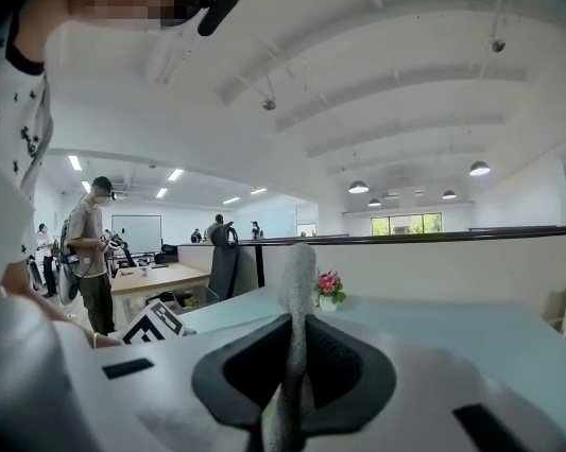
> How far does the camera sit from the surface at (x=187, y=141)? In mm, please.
About 2143 mm.
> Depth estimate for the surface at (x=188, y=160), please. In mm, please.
Around 2191 mm.
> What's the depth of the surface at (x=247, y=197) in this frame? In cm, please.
It's 563.1 cm away.
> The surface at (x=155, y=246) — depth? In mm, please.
3300 mm, roughly.
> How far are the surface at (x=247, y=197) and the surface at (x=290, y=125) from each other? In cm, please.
Estimated: 298.4 cm.
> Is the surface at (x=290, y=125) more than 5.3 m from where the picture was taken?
nope
